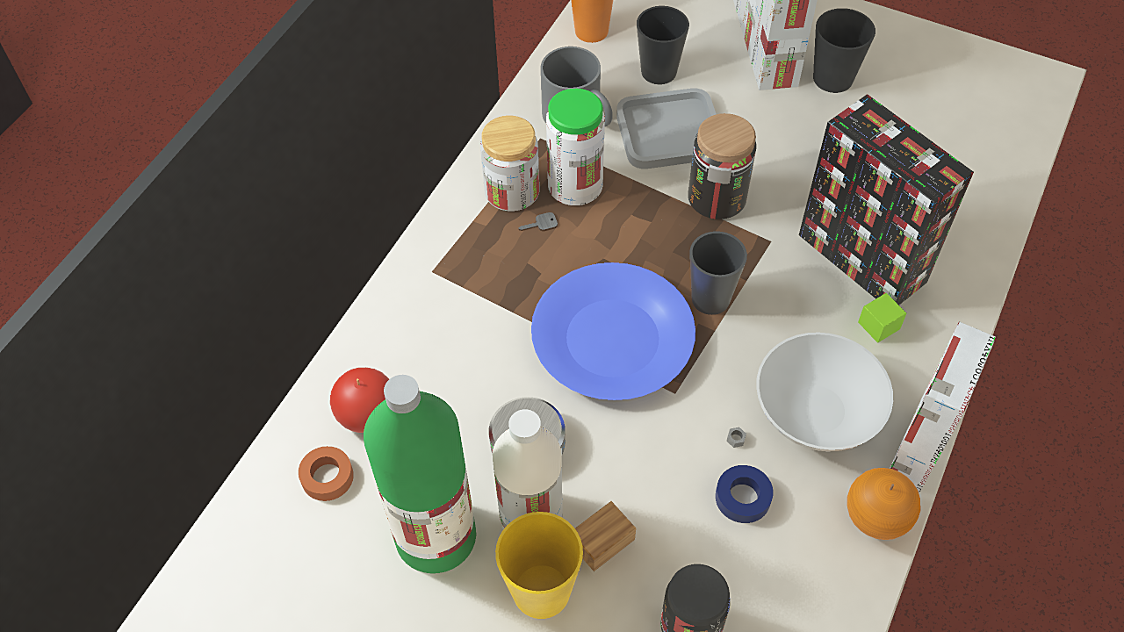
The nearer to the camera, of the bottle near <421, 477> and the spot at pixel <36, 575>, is the bottle near <421, 477>.
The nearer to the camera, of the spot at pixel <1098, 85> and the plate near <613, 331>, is the plate near <613, 331>.
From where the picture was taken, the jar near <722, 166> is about 4.7 feet away.
